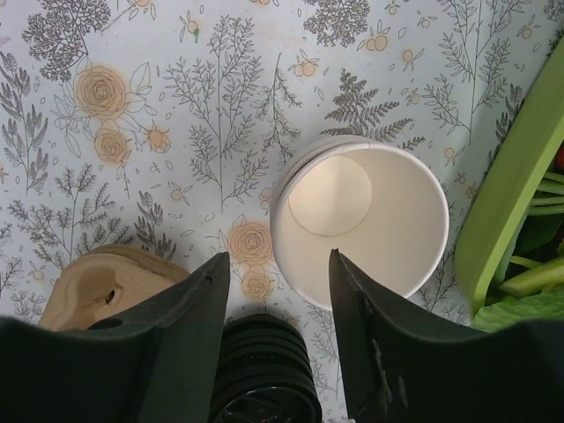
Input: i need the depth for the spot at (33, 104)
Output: The depth is 27.1 centimeters.
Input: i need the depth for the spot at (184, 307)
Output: The depth is 8.7 centimeters.
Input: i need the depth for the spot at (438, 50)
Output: The depth is 27.3 centimeters.
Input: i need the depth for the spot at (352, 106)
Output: The depth is 28.2 centimeters.
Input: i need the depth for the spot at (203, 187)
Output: The depth is 29.4 centimeters.
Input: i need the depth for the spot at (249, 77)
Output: The depth is 27.3 centimeters.
